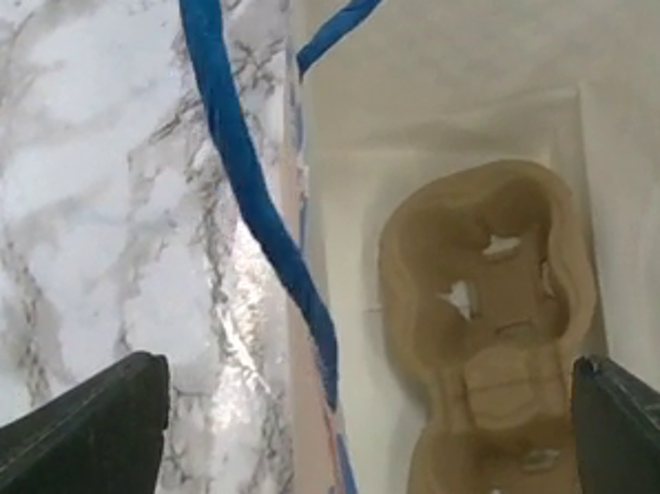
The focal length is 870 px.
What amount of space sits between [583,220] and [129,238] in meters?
0.234

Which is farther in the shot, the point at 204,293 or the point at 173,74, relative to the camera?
the point at 173,74

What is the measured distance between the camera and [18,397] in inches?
17.10

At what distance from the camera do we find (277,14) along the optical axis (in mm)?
511

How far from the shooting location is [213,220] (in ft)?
1.539

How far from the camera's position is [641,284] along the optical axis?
14.32 inches

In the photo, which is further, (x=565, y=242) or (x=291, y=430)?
(x=291, y=430)

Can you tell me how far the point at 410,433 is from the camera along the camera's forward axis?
1.440ft

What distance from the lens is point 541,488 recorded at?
41.3 cm

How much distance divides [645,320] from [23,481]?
31.2 cm

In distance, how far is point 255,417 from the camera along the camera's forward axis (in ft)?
1.435

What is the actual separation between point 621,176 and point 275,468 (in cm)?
21.7

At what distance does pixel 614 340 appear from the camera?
1.242 feet

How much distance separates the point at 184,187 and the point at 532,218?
0.185 m

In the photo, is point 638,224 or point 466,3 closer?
point 466,3

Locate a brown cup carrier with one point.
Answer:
[492, 390]

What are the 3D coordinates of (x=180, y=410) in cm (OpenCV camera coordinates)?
(-7.3, 8.2, 43.7)

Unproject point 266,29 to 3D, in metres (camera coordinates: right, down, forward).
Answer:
(-0.035, -0.125, 0.507)
